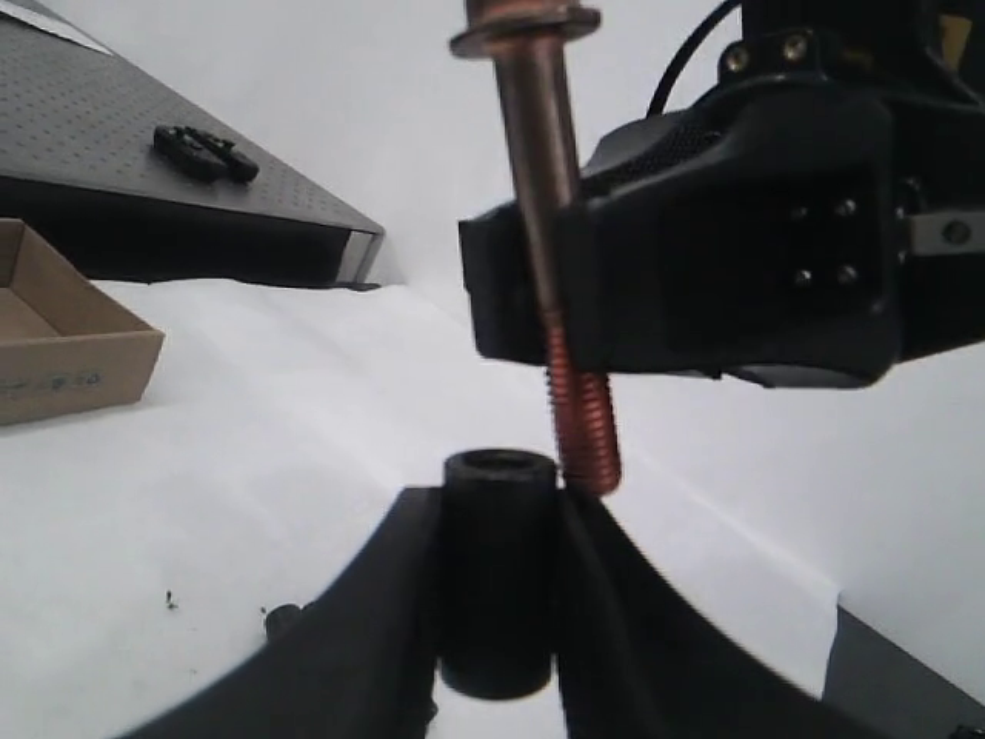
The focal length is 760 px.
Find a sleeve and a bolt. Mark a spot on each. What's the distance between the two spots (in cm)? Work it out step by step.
Sleeve: pixel (496, 570), depth ≈ 10.5 cm
Bolt: pixel (534, 231), depth ≈ 10.7 cm
Offset across the image ≈ 4.7 cm
Depth offset = 10.7 - 10.5 = 0.2 cm
Straight-line distance = √(offset across the image² + depth offset²) = √(4.7² + 0.2²) = 4.7 cm
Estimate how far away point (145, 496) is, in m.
0.400
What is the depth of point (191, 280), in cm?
67.6
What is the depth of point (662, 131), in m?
0.144
